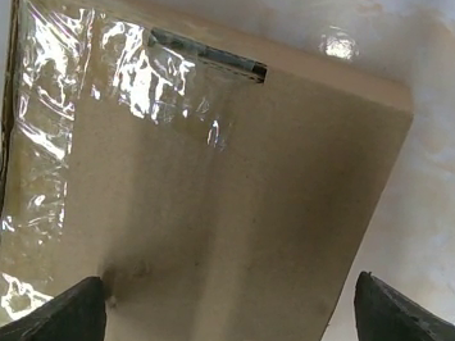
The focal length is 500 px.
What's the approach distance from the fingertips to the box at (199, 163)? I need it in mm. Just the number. 12
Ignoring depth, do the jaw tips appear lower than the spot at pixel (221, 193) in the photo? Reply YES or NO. YES.
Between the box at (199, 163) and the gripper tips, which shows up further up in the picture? The box at (199, 163).
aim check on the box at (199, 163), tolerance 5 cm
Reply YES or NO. YES.
